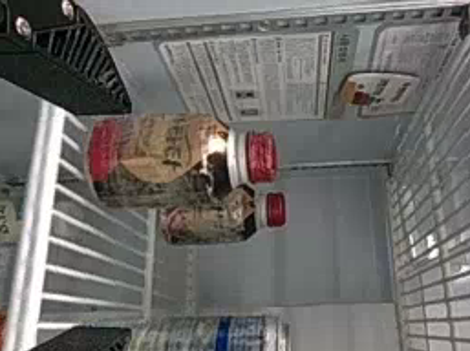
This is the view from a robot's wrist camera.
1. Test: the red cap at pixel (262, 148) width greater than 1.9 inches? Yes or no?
no
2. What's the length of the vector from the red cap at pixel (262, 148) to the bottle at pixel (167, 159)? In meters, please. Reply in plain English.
As the crow flies, the red cap at pixel (262, 148) to the bottle at pixel (167, 159) is 0.06 meters.
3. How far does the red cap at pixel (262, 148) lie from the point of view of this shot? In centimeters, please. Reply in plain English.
The distance between the lens and the red cap at pixel (262, 148) is 27 centimeters.
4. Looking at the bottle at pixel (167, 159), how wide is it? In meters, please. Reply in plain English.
The bottle at pixel (167, 159) measures 0.06 meters across.
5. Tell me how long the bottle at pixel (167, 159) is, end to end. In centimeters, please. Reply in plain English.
Physically, the bottle at pixel (167, 159) is about 13 centimeters in length.
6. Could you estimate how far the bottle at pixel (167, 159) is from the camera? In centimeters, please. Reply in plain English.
The bottle at pixel (167, 159) lies at roughly 26 centimeters from the camera.
